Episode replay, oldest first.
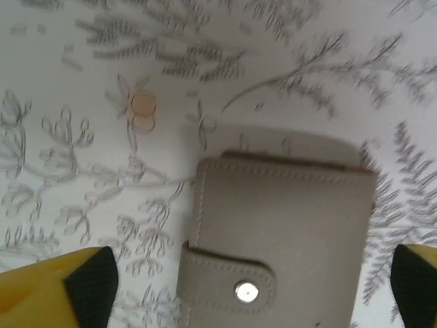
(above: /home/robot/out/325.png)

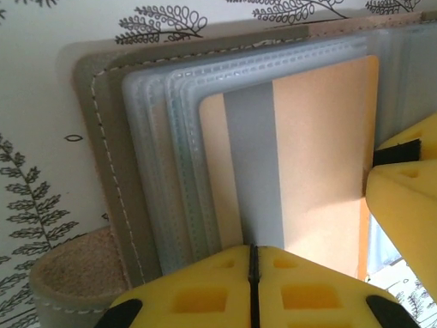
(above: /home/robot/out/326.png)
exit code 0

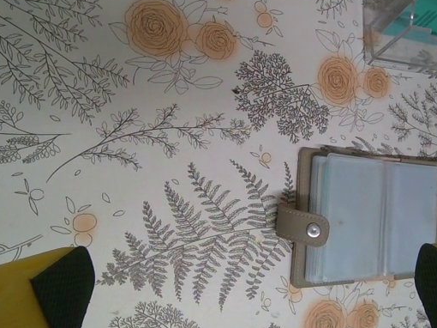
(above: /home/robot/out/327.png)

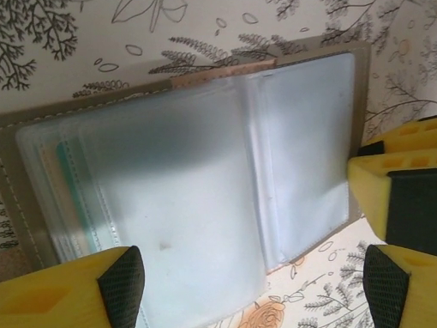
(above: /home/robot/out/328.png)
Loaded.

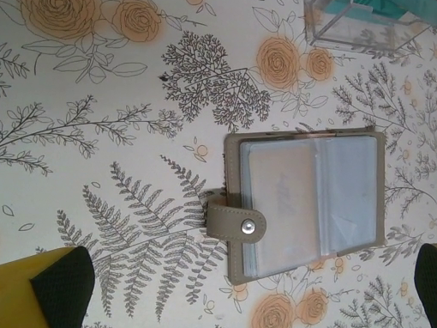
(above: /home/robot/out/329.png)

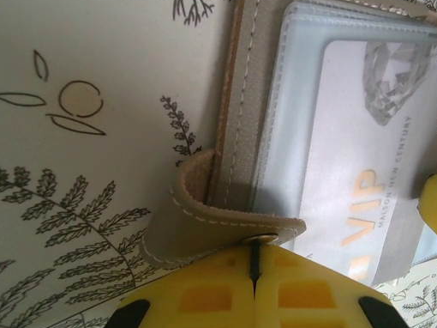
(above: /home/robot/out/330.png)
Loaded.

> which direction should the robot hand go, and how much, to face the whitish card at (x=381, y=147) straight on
Right 3.7 cm / up 2.7 cm.
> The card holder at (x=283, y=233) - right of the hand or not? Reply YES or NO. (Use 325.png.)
YES.
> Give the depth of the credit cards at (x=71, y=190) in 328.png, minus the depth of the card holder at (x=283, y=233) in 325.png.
-2.5 cm.
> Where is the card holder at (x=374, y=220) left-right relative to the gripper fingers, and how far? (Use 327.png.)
Right 10.1 cm.
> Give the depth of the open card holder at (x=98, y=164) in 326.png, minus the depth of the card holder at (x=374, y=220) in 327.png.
-19.6 cm.
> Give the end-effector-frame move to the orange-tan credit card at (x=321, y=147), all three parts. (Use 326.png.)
Right 1.9 cm / up 2.8 cm / forward 1.6 cm.
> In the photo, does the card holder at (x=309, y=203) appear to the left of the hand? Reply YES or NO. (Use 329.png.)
NO.
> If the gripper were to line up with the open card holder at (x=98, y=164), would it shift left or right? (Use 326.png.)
Left.
